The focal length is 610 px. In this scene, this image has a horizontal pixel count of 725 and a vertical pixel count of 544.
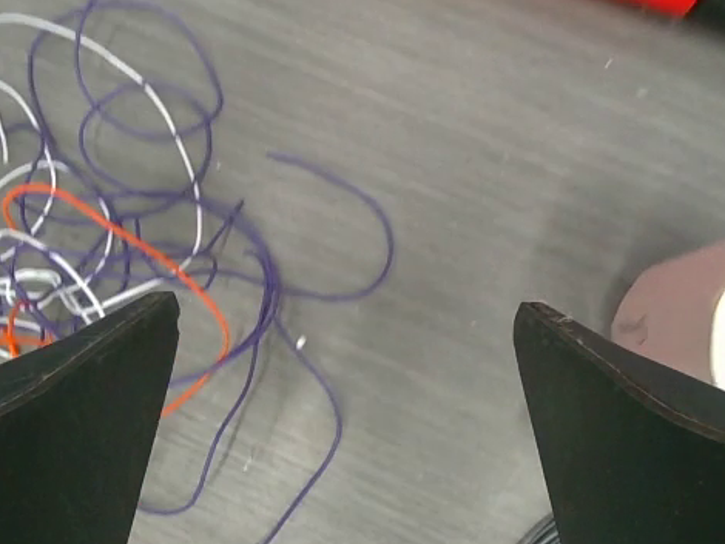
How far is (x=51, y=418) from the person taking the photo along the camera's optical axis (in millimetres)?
90

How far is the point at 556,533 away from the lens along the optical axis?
273 millimetres

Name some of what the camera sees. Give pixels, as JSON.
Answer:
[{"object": "cables", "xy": [59, 262]}]

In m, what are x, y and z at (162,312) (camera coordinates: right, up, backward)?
(-0.046, -0.009, -0.140)

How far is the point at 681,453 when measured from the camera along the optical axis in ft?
0.251

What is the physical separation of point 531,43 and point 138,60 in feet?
0.653

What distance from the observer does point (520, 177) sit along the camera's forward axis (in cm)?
29.1

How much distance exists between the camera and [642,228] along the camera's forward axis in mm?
287

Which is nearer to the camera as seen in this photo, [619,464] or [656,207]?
[619,464]

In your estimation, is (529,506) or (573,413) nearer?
(573,413)

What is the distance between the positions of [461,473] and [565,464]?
0.564ft

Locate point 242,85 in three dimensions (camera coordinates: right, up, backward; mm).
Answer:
(-60, 94, -299)

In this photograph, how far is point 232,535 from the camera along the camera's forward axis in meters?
0.281

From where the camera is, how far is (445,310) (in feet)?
0.939

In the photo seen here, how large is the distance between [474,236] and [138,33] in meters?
0.200

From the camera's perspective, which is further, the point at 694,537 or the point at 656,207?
the point at 656,207

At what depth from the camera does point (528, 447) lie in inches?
11.03

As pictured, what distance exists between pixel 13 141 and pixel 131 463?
0.244 meters
